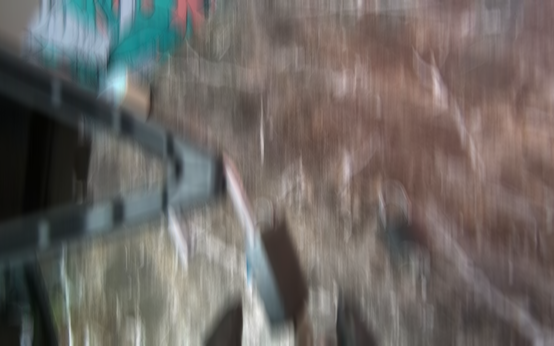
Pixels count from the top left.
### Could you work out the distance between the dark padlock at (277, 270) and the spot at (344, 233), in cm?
19.2 cm

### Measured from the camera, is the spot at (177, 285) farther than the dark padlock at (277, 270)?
yes

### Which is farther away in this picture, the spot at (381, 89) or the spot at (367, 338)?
the spot at (381, 89)

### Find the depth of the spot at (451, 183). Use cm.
23.9 cm

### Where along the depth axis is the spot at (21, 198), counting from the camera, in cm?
8.1 cm

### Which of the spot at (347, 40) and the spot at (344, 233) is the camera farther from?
the spot at (347, 40)

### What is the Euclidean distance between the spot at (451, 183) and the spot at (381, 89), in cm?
13.7 cm

